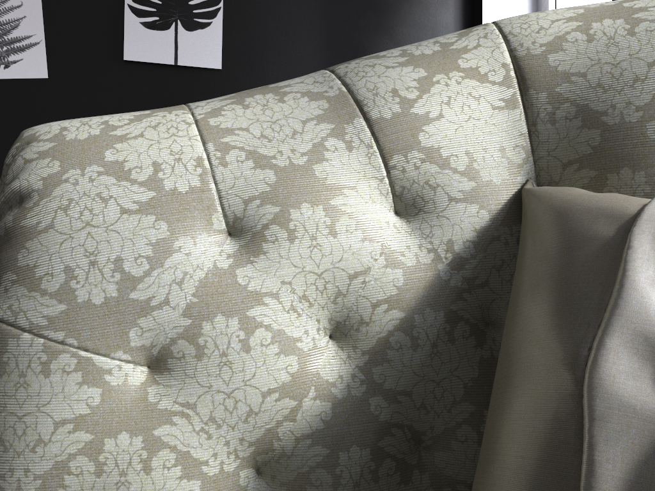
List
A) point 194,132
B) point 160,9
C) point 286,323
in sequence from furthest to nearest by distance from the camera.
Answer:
point 160,9 → point 194,132 → point 286,323

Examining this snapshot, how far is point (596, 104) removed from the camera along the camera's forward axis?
71 cm

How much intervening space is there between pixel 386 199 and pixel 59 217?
387 mm

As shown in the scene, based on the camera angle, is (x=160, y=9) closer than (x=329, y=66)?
Yes

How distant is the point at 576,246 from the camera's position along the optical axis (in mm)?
556

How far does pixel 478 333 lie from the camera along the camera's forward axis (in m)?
0.72

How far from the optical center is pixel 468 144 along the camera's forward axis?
73cm

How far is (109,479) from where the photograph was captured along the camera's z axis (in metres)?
0.60

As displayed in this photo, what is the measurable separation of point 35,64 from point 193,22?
0.66m

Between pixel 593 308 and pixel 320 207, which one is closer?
pixel 593 308

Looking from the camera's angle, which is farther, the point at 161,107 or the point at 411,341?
the point at 161,107

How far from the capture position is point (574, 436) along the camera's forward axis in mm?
433

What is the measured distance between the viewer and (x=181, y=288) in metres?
0.64

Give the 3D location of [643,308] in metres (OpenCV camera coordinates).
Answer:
(0.25, 0.04, 0.45)

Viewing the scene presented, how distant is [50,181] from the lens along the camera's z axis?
66 centimetres

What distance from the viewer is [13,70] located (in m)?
2.26

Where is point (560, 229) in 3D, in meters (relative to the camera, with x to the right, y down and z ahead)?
(0.24, -0.03, 0.59)

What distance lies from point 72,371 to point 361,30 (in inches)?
94.4

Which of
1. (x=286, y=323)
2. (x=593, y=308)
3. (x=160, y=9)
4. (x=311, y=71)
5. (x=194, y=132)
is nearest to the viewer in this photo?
(x=593, y=308)

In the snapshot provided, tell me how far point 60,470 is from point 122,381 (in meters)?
0.11

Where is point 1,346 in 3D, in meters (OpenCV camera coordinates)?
(-0.35, 0.10, 0.61)

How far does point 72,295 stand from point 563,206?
1.78 ft

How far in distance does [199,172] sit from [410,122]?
28cm
